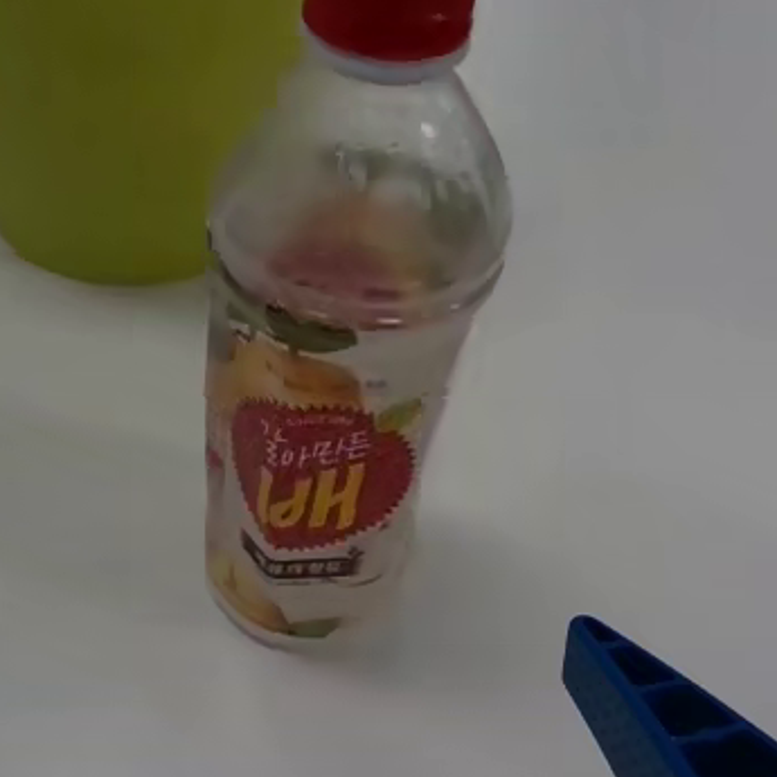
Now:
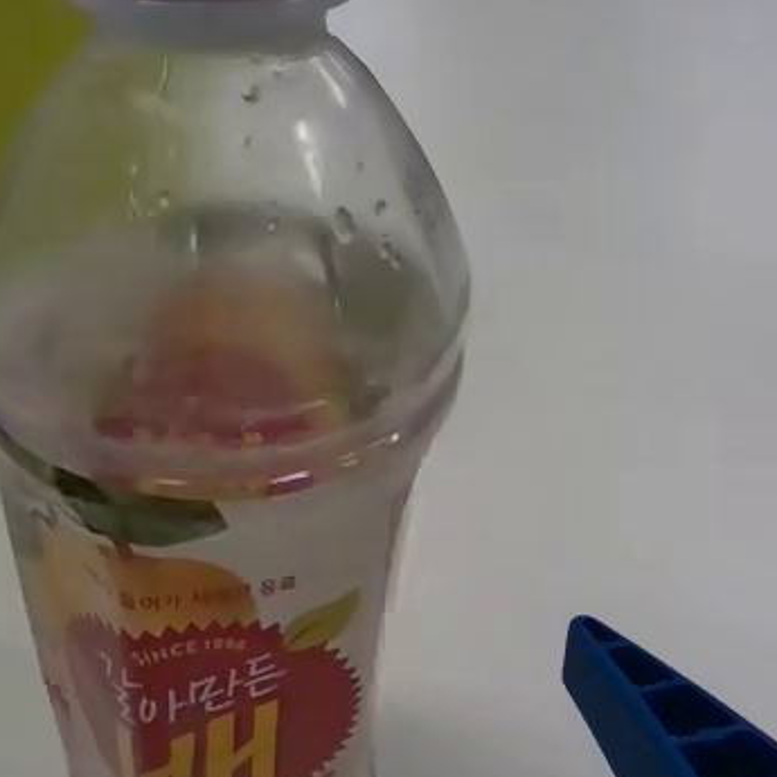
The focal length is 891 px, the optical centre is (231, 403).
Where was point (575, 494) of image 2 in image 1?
[595, 386]
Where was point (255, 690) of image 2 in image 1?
[352, 454]
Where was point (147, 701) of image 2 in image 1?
[288, 451]
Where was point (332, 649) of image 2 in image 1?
[401, 434]
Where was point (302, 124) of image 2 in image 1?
[427, 126]
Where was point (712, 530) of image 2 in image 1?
[700, 425]
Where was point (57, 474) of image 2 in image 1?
[266, 304]
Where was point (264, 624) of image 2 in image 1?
[365, 411]
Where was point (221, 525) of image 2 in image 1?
[351, 344]
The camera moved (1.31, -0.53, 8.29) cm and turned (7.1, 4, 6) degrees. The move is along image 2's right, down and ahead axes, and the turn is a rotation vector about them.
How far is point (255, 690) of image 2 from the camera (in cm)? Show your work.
Same point in image 1: (352, 454)
Lens distortion: small
Without the rotation = (352, 454) rotated by (-7.1, -4, -6) degrees = (301, 555)
Shift in y = 555 - 690 = -135 px
Pixels from centre = 555 - 403 = 152 px
Depth = (focal length · move down - pixels from centre · move ahead) / shift = (891 · (-0.53) - 152 · 8.29) / (-135) = (-472.23 - 1260.08) / (-135) = -1732.31 / (-135) = 12.8 cm
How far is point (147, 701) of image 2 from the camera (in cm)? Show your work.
Same point in image 1: (288, 451)
Lens distortion: small
Without the rotation = (288, 451) rotated by (-7.1, -4, -6) degrees = (237, 560)
Shift in y = 560 - 701 = -141 px
Pixels from centre = 560 - 403 = 157 px
Depth = (focal length · move down - pixels from centre · move ahead) / shift = (891 · (-0.53) - 157 · 8.29) / (-141) = (-472.23 - 1301.53) / (-141) = -1773.76 / (-141) = 12.6 cm
